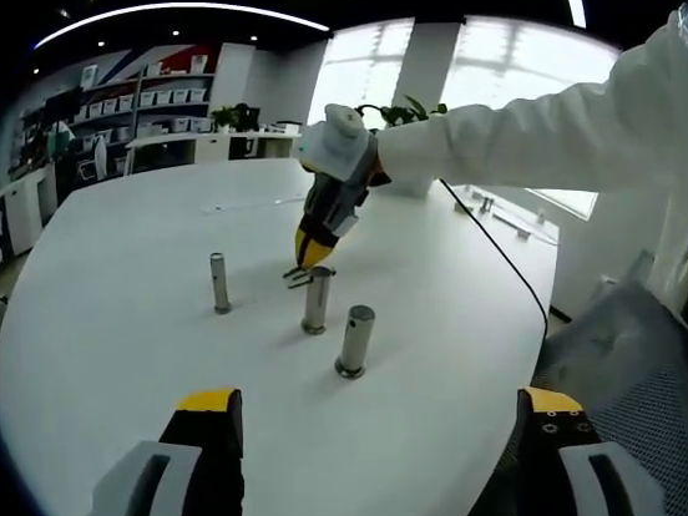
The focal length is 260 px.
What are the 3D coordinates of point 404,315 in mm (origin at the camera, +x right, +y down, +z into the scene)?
(71, 68, 298)

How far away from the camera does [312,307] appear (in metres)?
0.239

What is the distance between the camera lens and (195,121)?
396.4 cm

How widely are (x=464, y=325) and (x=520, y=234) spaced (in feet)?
2.335

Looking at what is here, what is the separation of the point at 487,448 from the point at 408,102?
3156 millimetres

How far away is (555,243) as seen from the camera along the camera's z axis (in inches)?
34.48

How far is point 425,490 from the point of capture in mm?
122

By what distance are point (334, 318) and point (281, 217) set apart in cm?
29.3

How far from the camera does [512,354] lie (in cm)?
25.6

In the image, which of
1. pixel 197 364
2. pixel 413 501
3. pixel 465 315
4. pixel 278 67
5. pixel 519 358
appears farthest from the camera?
pixel 278 67

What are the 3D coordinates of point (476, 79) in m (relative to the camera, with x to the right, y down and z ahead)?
(1.253, -1.852, 1.963)

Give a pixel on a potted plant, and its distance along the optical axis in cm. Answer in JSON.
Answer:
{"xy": [401, 110], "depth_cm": 79.9}

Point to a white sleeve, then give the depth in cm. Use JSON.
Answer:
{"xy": [545, 112], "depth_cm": 18.8}

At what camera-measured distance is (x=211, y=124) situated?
294.2cm

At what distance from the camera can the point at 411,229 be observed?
1.867ft

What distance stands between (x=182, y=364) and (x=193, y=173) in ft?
2.552

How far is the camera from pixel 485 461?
0.139m

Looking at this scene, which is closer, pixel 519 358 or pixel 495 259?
pixel 519 358

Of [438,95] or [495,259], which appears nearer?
[495,259]
